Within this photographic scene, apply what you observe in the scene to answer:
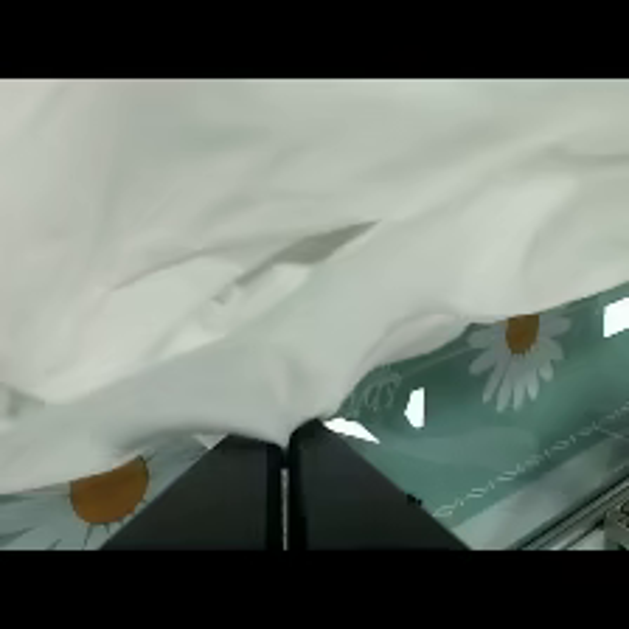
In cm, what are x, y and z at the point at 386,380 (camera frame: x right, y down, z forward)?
(5.8, 3.4, 41.7)

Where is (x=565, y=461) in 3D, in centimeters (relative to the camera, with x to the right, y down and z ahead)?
(22.7, 11.4, 56.1)

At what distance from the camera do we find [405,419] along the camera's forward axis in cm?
43.4

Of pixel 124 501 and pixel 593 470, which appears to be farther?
pixel 593 470

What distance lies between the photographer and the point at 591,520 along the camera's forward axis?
58.1 centimetres

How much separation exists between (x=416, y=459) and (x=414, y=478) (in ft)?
0.04

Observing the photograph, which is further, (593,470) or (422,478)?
(593,470)

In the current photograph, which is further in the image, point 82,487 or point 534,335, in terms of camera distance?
point 534,335

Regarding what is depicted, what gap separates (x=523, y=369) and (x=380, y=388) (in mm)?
146

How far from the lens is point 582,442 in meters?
0.57

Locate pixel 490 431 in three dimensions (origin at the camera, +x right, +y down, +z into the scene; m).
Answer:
(0.144, 0.077, 0.491)

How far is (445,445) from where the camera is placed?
0.46 meters

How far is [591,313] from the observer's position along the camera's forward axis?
543 millimetres

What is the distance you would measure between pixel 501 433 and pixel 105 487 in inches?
12.00

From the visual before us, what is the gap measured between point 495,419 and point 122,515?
286 millimetres

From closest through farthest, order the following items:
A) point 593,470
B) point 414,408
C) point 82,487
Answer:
point 82,487, point 414,408, point 593,470

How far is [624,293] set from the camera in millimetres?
564

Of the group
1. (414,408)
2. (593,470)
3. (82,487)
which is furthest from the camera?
(593,470)

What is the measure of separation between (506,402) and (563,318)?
3.30 inches

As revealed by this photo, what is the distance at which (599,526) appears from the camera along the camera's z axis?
587 millimetres

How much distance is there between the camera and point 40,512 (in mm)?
299

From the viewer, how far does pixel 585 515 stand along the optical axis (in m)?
0.58

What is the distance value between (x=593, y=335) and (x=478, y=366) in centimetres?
14.5
